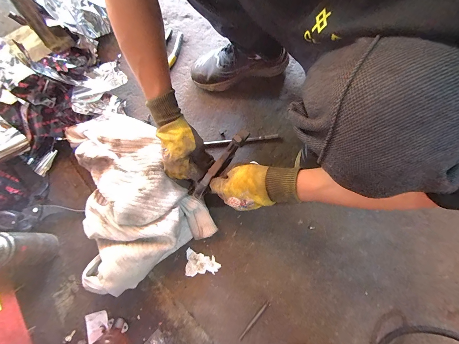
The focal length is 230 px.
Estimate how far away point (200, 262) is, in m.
0.512
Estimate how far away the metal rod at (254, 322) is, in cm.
48.6
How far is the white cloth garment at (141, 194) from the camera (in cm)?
49.7
